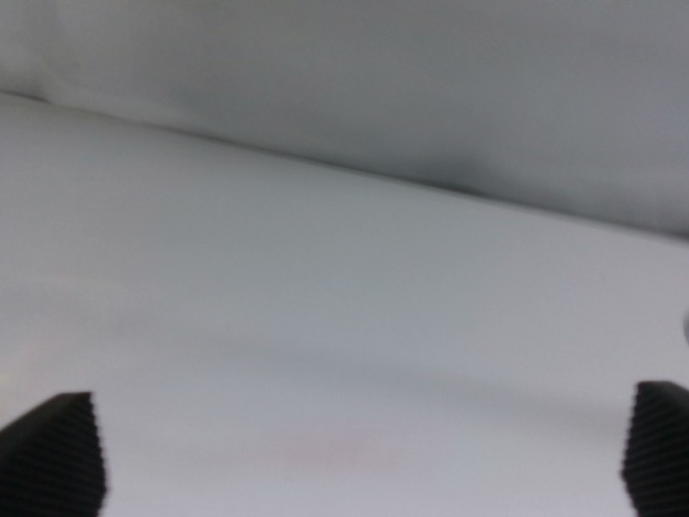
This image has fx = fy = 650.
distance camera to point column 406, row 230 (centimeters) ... 53.2
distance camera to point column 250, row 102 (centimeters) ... 54.6
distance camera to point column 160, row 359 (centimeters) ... 42.7
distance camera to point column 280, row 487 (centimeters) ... 37.8
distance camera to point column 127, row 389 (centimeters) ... 41.0
